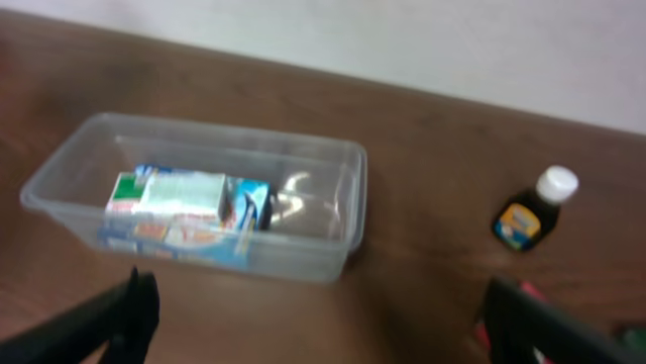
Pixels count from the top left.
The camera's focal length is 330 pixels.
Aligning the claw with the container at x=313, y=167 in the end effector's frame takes 10 mm to the left and 75 mm down.
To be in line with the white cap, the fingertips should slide 224 mm to the right.
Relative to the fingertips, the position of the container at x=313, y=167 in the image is higher.
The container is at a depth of 385 mm.
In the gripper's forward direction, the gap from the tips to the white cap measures 208 mm.
